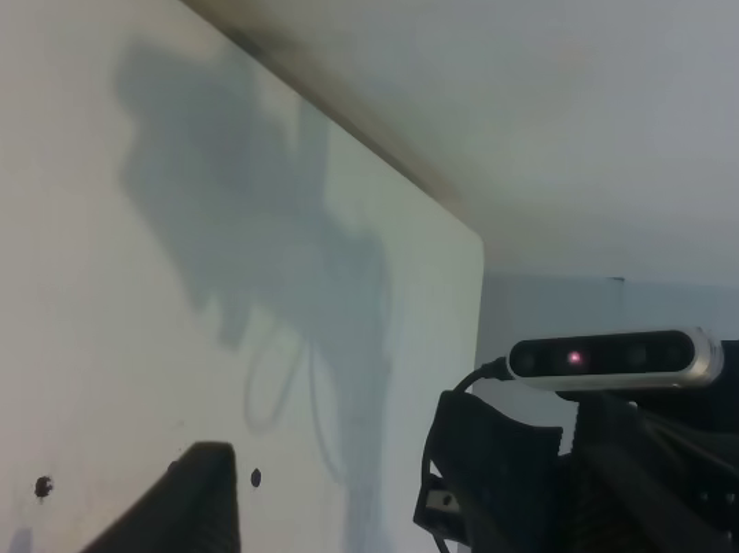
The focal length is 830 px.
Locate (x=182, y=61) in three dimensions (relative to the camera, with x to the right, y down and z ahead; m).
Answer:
(-0.077, -0.088, 0.343)

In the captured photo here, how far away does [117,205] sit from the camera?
31.4 centimetres

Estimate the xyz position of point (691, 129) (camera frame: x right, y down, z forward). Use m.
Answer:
(0.194, -0.089, 0.503)

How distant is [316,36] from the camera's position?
0.442m

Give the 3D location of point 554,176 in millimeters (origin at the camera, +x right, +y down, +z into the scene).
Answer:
(134, -73, 601)

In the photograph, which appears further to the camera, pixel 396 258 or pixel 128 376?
pixel 396 258

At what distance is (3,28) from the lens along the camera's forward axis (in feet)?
0.854

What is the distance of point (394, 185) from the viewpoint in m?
0.570

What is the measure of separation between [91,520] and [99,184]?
0.409ft

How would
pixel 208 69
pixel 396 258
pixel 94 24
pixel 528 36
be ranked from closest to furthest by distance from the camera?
pixel 94 24
pixel 208 69
pixel 528 36
pixel 396 258

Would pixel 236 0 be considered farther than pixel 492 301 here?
No

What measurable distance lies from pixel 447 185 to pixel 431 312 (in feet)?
0.330

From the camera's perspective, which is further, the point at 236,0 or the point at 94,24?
the point at 236,0

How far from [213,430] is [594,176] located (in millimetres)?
341

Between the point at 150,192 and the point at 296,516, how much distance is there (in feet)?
0.720

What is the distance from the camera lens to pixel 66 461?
30.1 centimetres

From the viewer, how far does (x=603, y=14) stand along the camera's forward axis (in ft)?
1.282

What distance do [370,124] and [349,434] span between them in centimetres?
20.0

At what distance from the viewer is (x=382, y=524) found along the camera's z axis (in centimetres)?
58.9

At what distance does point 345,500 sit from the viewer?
529 mm

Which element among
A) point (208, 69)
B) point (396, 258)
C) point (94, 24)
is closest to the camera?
point (94, 24)

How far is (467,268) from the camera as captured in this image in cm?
74.6

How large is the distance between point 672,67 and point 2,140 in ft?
1.074
